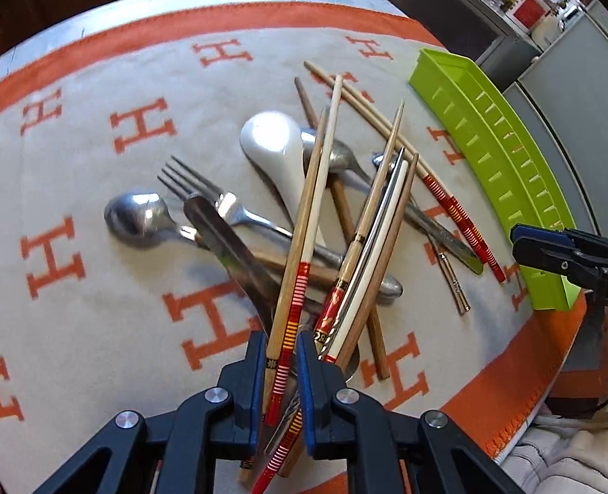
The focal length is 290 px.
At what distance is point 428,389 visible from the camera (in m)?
0.171

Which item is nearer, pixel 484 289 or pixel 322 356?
pixel 322 356

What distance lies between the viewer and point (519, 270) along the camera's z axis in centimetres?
23.4

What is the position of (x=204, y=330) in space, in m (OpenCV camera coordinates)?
(-0.054, 0.045, 0.146)

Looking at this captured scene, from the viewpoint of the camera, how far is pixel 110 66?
0.600ft

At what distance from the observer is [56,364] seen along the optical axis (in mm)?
112

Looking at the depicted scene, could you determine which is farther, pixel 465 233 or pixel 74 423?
pixel 465 233

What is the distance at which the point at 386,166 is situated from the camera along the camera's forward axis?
19.7 cm

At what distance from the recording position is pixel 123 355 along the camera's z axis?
0.420ft

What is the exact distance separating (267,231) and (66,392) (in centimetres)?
16.0

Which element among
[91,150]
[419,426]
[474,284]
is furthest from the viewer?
[474,284]

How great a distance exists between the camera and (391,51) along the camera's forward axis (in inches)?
11.46

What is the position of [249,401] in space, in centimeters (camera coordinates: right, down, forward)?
(-1.5, 4.5, 7.5)

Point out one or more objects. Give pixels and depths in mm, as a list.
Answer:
- red-banded chopstick (301, 250): 158 mm
- cloth (57, 175): 144 mm

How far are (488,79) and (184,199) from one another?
0.377m

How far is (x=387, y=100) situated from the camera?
0.813 feet

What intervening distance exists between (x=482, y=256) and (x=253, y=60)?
0.261m
